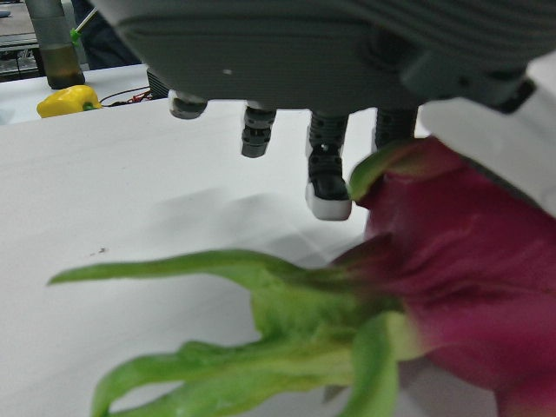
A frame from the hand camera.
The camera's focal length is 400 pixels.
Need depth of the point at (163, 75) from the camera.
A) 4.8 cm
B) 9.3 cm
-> B)
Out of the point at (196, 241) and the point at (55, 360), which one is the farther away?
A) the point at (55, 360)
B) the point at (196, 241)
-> B)
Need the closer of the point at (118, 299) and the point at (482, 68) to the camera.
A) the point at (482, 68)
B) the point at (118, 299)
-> A)
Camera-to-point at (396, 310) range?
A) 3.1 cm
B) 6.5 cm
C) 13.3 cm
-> C)
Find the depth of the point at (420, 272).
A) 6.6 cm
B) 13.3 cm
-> B)
